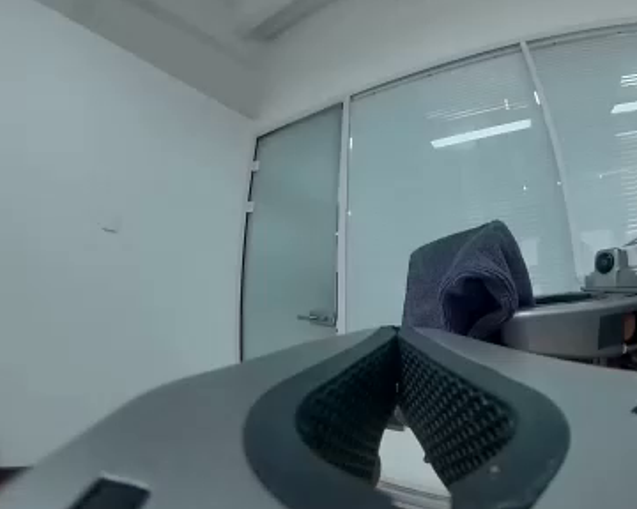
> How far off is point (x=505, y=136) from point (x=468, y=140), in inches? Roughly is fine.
Estimated: 7 in.
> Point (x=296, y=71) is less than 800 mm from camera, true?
no
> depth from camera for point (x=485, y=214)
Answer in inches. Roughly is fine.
Approximately 39 in.
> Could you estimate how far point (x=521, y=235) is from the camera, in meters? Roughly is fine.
About 0.88 m.
